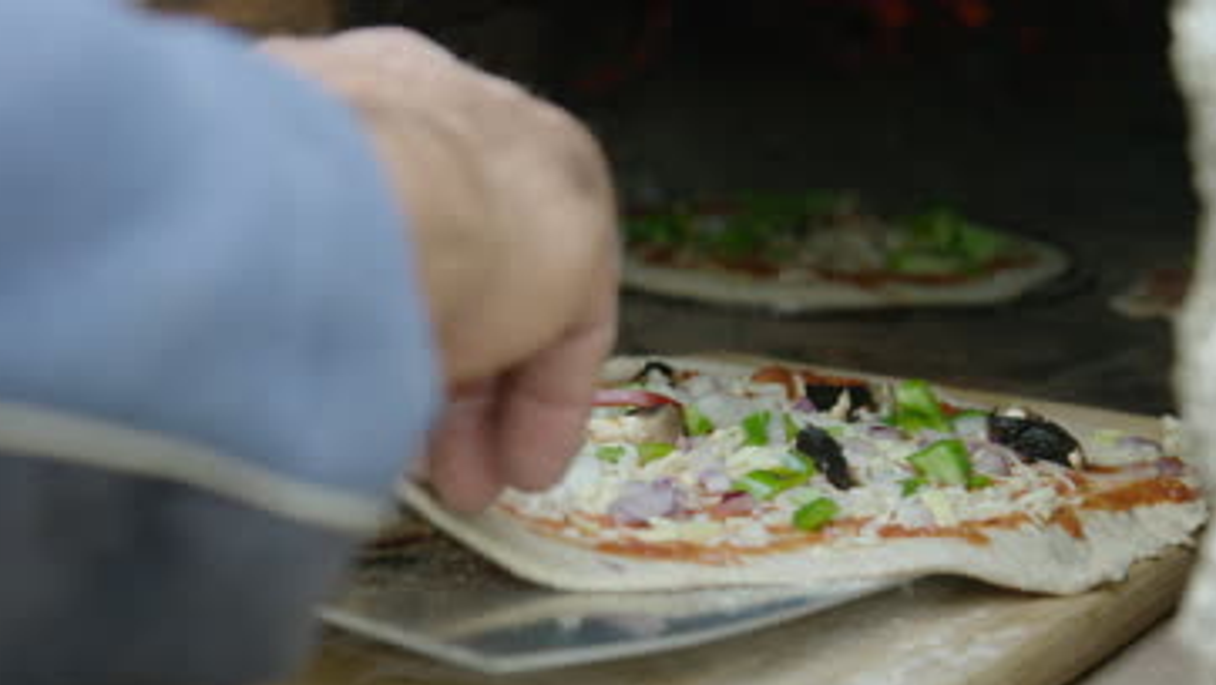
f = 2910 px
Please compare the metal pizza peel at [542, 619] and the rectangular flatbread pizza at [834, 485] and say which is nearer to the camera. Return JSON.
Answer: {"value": "metal pizza peel"}
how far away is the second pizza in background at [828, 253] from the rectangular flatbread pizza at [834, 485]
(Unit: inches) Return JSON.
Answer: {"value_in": 35.8}
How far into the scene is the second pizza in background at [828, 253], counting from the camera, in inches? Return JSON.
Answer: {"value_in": 76.2}
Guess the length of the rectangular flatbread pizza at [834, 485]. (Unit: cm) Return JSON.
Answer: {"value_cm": 28.3}
